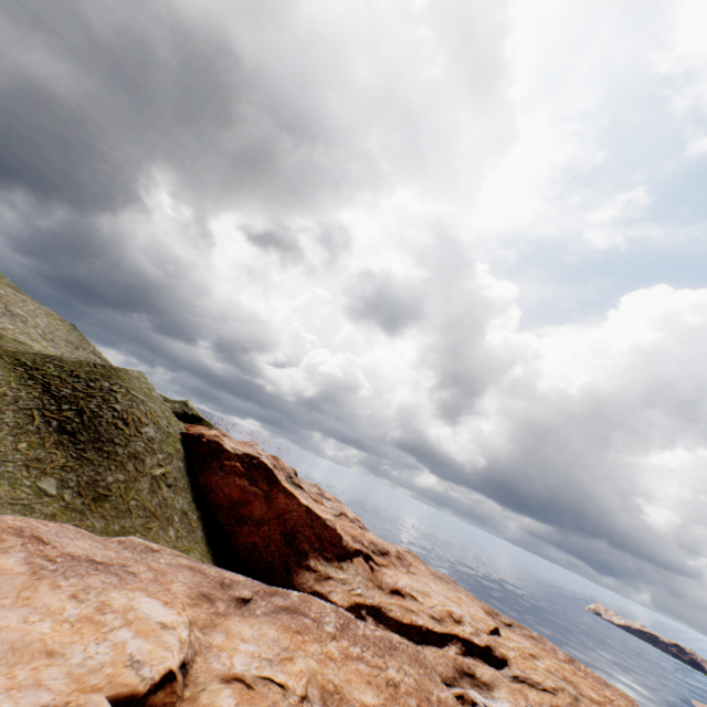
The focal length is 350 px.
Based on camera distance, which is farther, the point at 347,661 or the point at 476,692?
the point at 476,692

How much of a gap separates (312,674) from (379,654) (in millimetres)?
5957

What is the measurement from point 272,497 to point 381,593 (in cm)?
1722

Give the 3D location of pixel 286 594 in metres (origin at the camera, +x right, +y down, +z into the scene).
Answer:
(-4.89, 17.66, 25.86)

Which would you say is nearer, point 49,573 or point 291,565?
point 49,573

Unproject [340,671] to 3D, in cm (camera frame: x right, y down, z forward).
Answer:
(-77, 1919, 2136)

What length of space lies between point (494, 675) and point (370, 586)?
1629 cm

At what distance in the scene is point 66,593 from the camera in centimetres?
1669

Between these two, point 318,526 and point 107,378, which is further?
point 318,526

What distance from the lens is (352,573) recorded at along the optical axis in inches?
1613

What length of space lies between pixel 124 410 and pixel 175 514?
11.2 metres

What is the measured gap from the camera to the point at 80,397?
32.4m

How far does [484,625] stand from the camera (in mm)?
44969

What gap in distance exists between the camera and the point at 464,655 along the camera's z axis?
1345 inches

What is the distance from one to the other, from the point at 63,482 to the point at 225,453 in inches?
656

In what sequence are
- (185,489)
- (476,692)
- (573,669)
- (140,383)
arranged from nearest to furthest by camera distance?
(476,692)
(185,489)
(140,383)
(573,669)

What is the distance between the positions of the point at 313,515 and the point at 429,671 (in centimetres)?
1976

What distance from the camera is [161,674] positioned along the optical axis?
14633 mm

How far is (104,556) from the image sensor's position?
20.5 m

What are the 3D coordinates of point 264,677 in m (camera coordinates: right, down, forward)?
(-4.73, 17.24, 18.80)

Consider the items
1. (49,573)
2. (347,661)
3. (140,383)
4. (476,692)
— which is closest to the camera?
(49,573)

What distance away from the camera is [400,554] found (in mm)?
53062

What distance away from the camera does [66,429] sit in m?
28.9
